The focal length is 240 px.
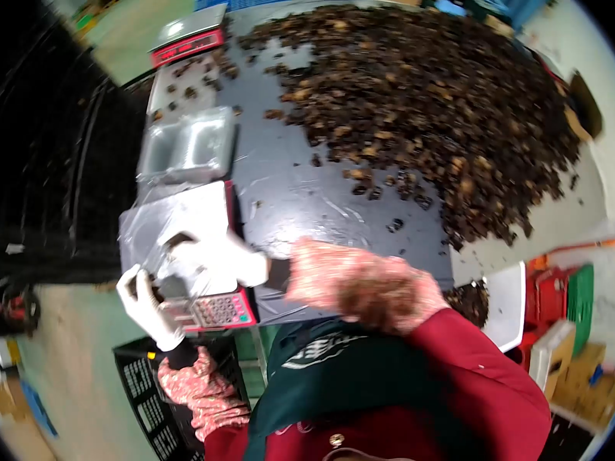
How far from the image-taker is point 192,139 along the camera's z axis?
20.28 inches

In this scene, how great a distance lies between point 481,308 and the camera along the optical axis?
2.807 ft

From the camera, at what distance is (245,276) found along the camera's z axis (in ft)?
0.948

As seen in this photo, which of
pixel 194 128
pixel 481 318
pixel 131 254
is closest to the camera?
pixel 131 254

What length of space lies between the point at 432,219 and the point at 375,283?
1.102 feet

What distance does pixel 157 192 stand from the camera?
43.0 cm

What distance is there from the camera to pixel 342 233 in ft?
1.721

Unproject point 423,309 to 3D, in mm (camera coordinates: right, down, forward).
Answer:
(144, 96, 254)

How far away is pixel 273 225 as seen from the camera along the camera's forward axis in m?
0.533

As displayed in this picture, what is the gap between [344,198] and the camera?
538 millimetres

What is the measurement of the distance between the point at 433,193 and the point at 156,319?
2.096 feet

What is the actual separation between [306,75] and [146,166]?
20.11 inches

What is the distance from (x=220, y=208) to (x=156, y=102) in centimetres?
56.8

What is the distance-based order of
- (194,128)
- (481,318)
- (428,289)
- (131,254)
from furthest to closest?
1. (481,318)
2. (194,128)
3. (131,254)
4. (428,289)

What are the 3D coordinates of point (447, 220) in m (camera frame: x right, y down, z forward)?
(0.347, -0.028, 0.509)

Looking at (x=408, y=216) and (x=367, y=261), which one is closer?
(x=367, y=261)

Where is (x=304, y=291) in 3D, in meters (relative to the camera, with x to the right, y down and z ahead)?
(-0.003, 0.076, 0.287)

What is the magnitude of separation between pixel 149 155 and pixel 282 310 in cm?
53.8

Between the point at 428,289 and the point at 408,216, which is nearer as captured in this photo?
the point at 428,289

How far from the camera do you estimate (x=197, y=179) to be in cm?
51.5

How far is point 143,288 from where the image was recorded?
277mm

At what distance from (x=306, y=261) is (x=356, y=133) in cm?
38.5
